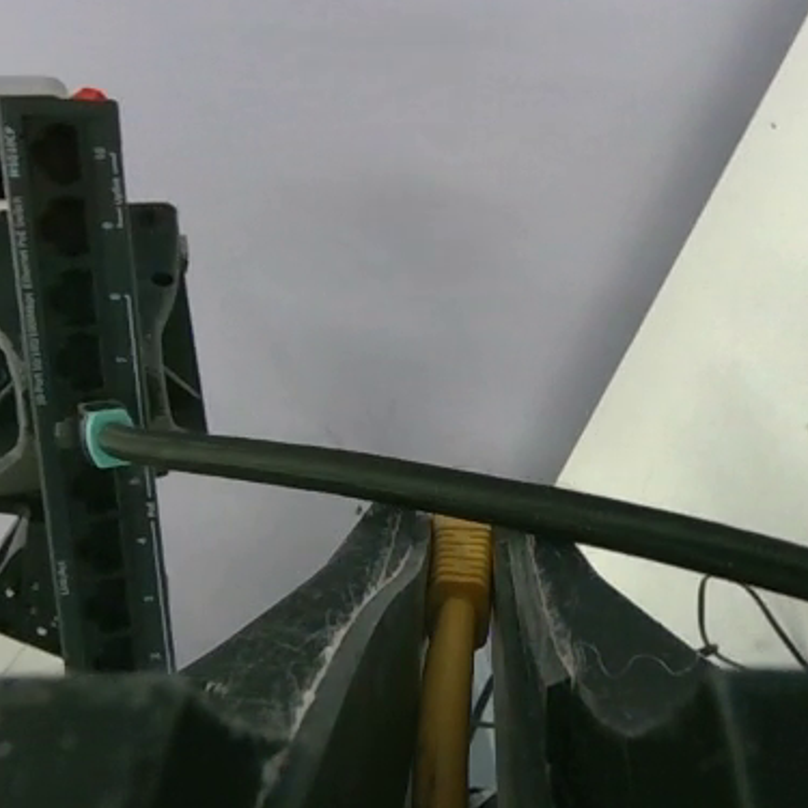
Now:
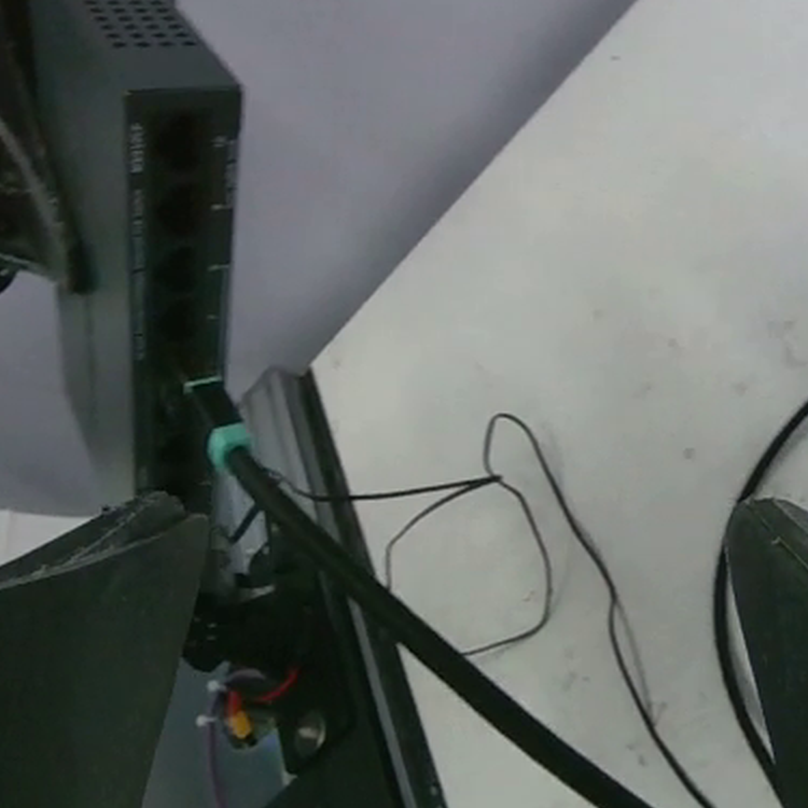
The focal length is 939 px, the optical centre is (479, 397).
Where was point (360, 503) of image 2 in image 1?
hidden
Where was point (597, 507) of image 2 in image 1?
out of view
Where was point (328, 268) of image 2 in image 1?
[526, 424]
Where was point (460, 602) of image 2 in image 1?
out of view
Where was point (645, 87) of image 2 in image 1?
out of view
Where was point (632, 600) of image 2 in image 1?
out of view
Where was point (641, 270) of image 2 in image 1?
out of view
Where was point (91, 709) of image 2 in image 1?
on the gripper
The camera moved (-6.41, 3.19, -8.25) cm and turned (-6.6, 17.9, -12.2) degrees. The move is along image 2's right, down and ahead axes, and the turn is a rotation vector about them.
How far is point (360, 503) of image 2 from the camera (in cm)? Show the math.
Same point in image 1: hidden, so can't triangulate
Depth by eye ≈ 72.9 cm
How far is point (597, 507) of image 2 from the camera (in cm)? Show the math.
Same point in image 1: out of view, so can't triangulate
Depth by eye ≈ 56.4 cm
